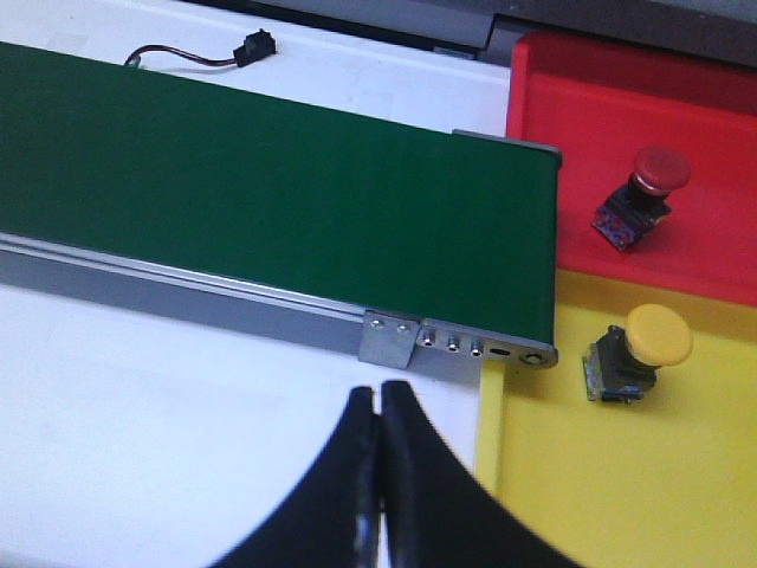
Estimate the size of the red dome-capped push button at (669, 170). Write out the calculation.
Physical span ≈ 3.6 cm
Edge pixels: (634, 170), (690, 170)
Apparent span = 690 - 634 = 56 px
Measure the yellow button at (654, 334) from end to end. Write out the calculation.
Physical span ≈ 3.7 cm
Edge pixels: (626, 334), (691, 334)
Apparent span = 691 - 626 = 65 px
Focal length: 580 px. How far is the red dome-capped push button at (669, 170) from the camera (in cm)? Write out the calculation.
Depth = focal length × physical span / apparent span = 580 × 3.6 / 56 = 37.3 cm
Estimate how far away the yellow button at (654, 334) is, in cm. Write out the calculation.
Depth = focal length × physical span / apparent span = 580 × 3.7 / 65 = 33.0 cm
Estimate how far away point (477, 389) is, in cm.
38.7
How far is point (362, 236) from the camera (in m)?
0.359
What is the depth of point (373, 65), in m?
0.540
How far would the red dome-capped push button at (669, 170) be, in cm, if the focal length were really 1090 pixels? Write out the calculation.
Depth = focal length × physical span / apparent span = 1090 × 3.6 / 56 = 70.1 cm
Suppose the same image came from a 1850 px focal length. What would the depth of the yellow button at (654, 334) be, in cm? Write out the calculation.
Depth = focal length × physical span / apparent span = 1850 × 3.7 / 65 = 105.3 cm
